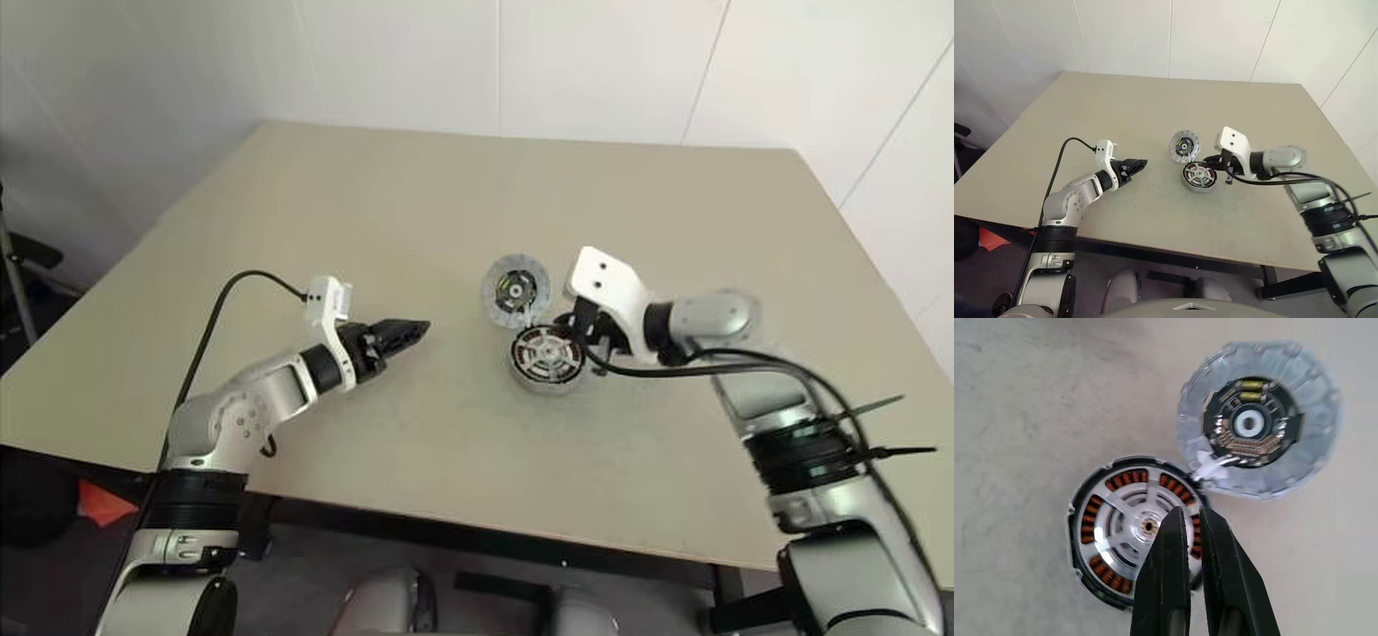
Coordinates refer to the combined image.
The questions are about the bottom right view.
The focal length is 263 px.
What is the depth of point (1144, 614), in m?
0.061
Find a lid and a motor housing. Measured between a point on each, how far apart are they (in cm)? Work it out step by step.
Lid: pixel (1258, 427), depth ≈ 12.5 cm
Motor housing: pixel (1077, 540), depth ≈ 11.7 cm
Offset in the image plane ≈ 9.9 cm
Depth offset = 12.5 − 11.7 = 0.8 cm
Distance = √(offset in the image plane² + depth offset²) = √(9.9² + 0.8²) = 9.9 cm
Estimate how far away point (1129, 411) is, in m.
0.199
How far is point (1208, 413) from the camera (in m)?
0.131
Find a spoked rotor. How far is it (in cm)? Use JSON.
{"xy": [1128, 516], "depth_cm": 12.5}
